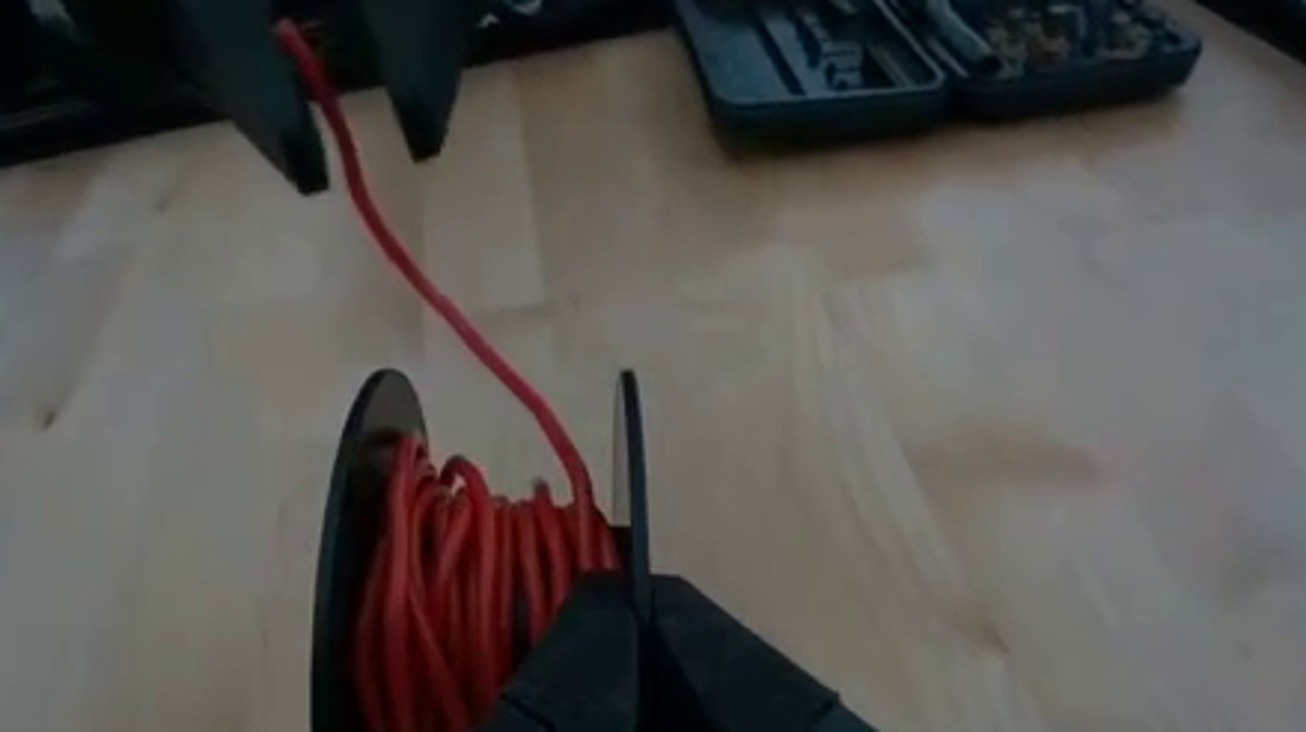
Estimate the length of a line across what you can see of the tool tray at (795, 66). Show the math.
Actual span ≈ 9.2 cm
Opposite edges: (696, 63), (915, 40)
Span in the image = √((915 - 696)² + (63 - 40)²) = 220 px
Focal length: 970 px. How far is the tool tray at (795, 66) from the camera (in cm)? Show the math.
Depth = focal length · actual span / span in the image = 970 · 9.2 / 220 = 40.6 cm
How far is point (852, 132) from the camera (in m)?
0.371
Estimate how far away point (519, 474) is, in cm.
27.2
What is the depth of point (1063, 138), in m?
0.354
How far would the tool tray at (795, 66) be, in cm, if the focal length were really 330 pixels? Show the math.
Depth = focal length · actual span / span in the image = 330 · 9.2 / 220 = 13.8 cm
